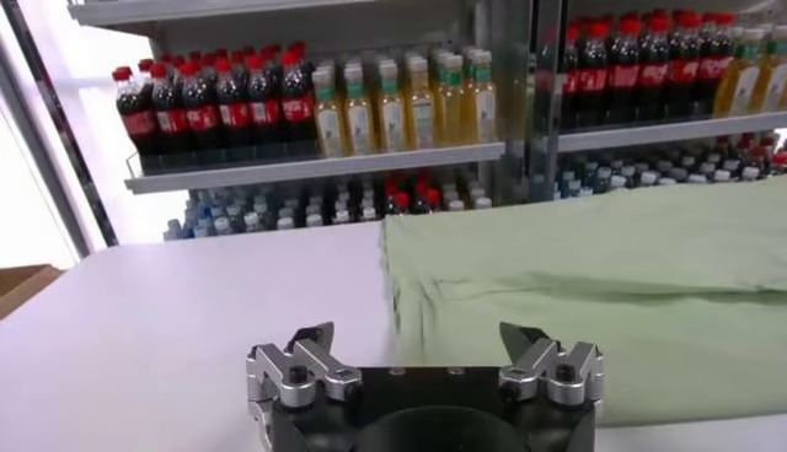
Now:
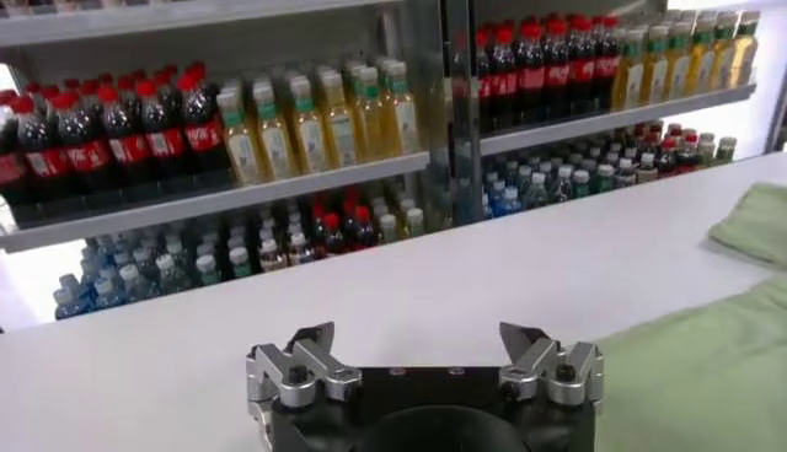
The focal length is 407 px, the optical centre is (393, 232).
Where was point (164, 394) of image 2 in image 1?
[248, 302]
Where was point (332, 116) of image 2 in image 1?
[414, 99]
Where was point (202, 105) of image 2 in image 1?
[299, 80]
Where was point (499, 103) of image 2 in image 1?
[584, 100]
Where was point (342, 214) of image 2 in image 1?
[413, 195]
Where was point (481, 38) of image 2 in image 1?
[573, 32]
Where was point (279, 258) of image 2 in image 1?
hidden
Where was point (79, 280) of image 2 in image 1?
[182, 226]
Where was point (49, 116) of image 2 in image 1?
[176, 81]
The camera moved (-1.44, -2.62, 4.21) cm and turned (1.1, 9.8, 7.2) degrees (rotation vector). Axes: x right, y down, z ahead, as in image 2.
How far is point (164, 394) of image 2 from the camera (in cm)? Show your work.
In image 1: (248, 302)
Lens distortion: small
Corrected for the turn = (248, 302) rotated by (-1.1, -9.8, -7.2) degrees = (175, 340)
Parallax in y = 340 - 394 = -54 px
Pixels from centre = 340 - 232 = 108 px
Depth = (focal length * move down - pixels from centre * move ahead) / parallax = (407 * (-2.62) - 108 * 4.21) / (-54) = (-1066.34 - 454.68) / (-54) = -1521.02 / (-54) = 28.2 cm
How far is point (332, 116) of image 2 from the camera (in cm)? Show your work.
In image 1: (414, 99)
Lens distortion: small
Corrected for the turn = (414, 99) rotated by (-1.1, -9.8, -7.2) degrees = (328, 109)
Parallax in y = 109 - 116 = -7 px, too small to triangulate
Depth by eye: about 87.3 cm
